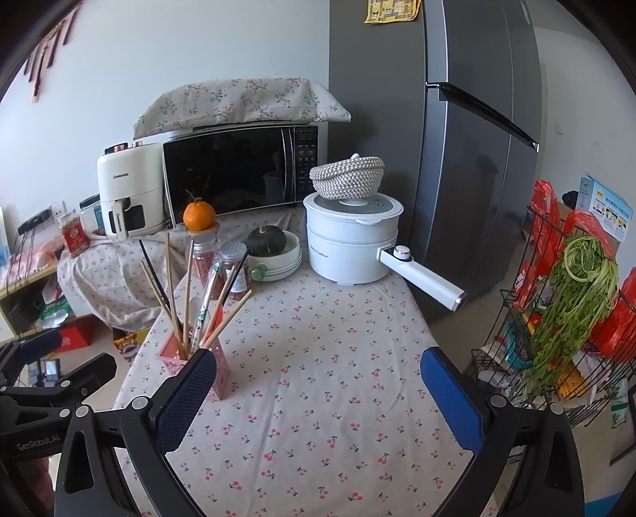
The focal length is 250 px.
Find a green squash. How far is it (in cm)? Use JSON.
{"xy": [266, 241], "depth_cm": 56.8}
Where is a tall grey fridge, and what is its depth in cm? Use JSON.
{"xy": [440, 94], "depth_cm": 40.8}
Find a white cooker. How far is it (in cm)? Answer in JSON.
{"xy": [352, 236], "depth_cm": 50.0}
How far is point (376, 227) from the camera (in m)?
0.491
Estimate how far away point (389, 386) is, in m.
0.360
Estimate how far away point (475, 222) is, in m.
0.675
